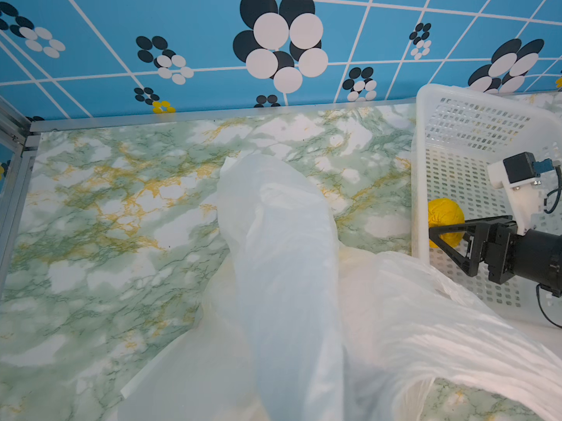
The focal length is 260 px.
Compute the depth of the surface at (151, 307) in camera coordinates. Answer in mm. A rough figure will do. 380 millimeters
Kindly provide the distance between the surface at (377, 75) and the surface at (163, 50). Answer in mm. A rough figure will do. 380 millimeters
Estimate how far the surface at (151, 307) lies from the surface at (79, 232) in the physical scene. Answer in mm. A rough figure will do. 154 millimeters
The surface at (198, 310) to the surface at (173, 21), how far? Answer in mm. A rough figure will do. 382 millimeters
